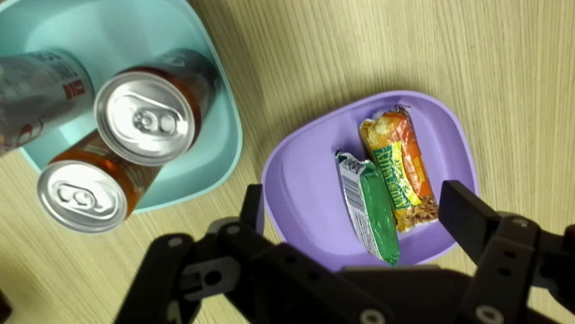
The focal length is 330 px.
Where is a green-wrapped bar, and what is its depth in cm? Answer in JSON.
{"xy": [376, 209], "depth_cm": 29.2}
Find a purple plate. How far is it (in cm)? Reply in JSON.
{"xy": [310, 198], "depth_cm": 33.9}
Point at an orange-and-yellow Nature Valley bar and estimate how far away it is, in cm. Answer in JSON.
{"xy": [400, 168], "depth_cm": 28.5}
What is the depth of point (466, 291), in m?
0.08
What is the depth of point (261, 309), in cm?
10.1
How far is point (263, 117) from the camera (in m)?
0.31
